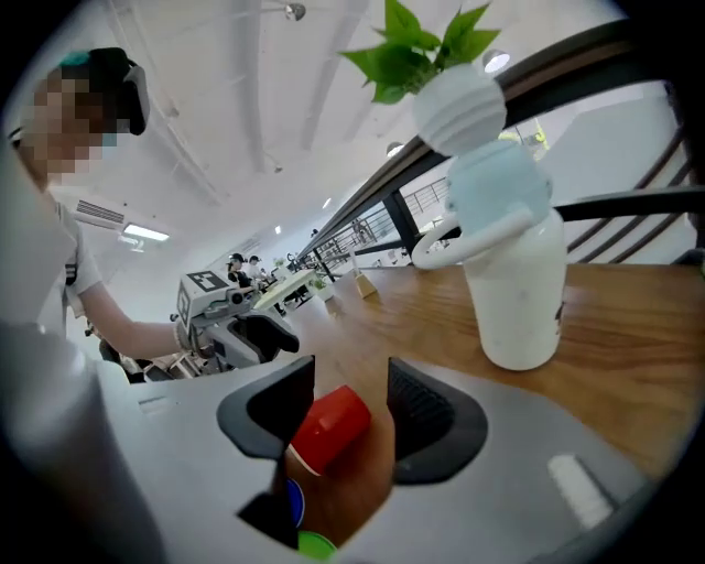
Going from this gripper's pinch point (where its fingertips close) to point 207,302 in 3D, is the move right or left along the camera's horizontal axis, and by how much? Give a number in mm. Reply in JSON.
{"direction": "left", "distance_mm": 186}

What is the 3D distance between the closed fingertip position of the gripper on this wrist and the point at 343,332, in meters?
0.267

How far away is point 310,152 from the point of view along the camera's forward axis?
395.9cm

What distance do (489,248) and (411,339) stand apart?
7.40 inches

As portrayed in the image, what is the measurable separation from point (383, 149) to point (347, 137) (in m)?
1.244

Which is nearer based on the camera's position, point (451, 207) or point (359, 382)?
point (451, 207)

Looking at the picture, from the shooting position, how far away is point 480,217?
8.4 cm

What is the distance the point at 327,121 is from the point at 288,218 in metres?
2.756

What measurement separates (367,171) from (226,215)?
4.257m

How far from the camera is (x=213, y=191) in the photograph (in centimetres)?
307.8

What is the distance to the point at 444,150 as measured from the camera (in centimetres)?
8.8

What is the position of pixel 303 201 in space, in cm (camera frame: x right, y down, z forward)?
(-126.9, -210.1, 437.6)

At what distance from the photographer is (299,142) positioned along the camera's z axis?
349.1cm

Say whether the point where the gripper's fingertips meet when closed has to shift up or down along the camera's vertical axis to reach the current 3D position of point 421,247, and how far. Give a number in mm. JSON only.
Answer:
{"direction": "up", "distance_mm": 80}

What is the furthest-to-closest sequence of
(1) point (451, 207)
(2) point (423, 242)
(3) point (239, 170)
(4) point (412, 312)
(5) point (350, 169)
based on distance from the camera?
(5) point (350, 169) > (3) point (239, 170) > (4) point (412, 312) > (2) point (423, 242) > (1) point (451, 207)

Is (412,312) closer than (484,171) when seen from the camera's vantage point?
No

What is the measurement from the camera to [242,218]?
3.913 meters

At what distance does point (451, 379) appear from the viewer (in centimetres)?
6.2

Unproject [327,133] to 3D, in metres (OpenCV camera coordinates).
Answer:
(-0.555, -3.780, 3.633)

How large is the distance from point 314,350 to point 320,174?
16.432 ft

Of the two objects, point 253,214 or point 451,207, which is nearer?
point 451,207

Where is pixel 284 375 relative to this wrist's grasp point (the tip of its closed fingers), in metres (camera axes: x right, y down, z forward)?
(-0.023, -0.007, -0.038)

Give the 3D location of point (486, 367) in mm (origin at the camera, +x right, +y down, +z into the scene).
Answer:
(142, 95, 130)

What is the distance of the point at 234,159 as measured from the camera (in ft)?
9.074

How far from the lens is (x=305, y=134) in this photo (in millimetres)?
3349

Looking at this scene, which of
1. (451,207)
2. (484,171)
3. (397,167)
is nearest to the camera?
(484,171)

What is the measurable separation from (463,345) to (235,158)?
4530mm
